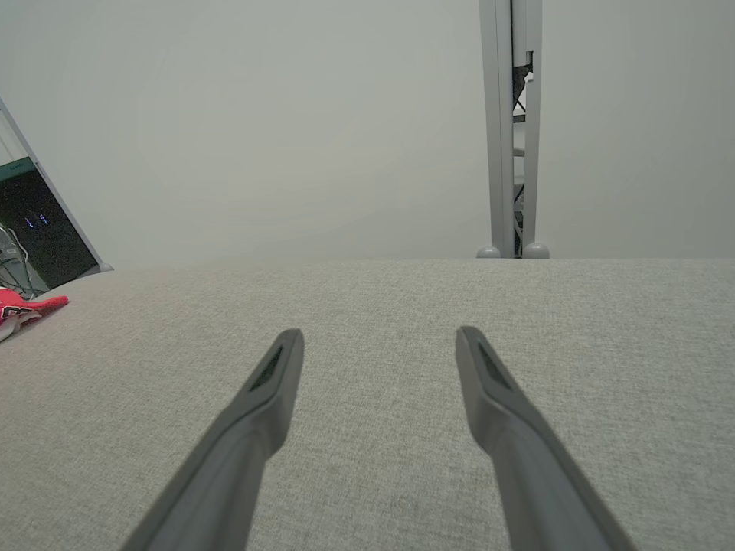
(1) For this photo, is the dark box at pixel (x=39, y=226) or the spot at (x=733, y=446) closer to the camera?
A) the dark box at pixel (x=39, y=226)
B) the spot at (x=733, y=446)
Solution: B
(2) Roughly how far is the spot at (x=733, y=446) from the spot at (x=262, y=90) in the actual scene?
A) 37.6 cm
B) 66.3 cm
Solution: B
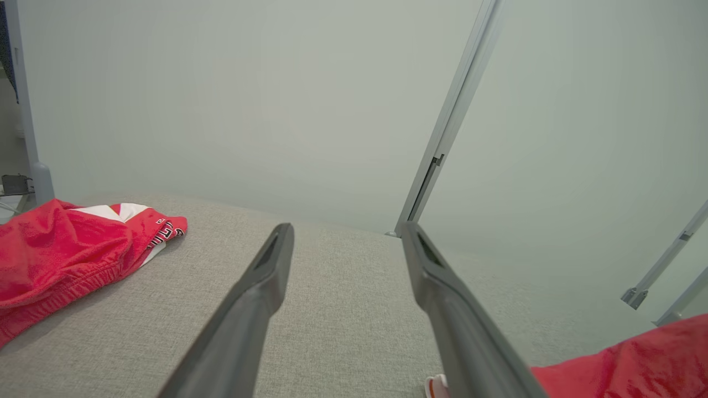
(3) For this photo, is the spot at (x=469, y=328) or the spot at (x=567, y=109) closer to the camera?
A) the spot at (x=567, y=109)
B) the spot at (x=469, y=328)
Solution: B
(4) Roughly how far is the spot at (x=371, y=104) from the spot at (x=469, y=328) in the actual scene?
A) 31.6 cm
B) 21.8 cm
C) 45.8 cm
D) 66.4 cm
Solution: D
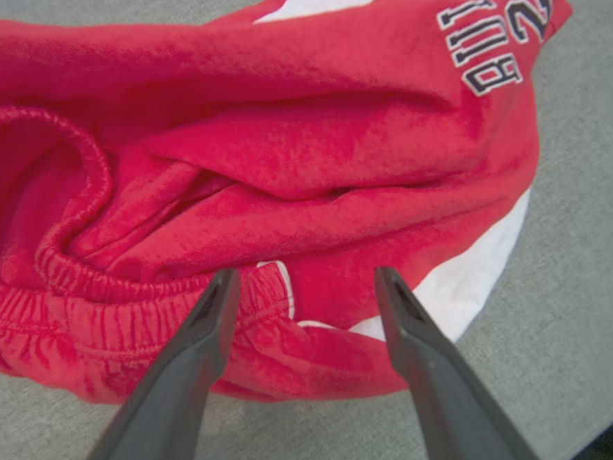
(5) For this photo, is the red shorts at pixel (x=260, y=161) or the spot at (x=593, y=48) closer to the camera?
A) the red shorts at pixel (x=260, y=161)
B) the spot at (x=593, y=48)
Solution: A
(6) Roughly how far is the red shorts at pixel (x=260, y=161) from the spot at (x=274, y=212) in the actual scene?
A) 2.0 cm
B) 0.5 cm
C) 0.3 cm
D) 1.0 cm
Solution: A
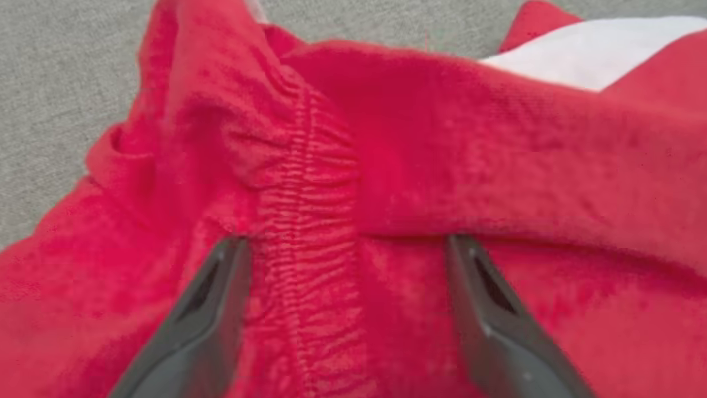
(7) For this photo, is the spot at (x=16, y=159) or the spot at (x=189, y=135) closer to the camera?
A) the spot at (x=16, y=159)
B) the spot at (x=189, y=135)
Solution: B
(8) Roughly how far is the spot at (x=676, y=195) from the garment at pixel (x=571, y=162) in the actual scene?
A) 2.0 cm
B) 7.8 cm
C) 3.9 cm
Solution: A
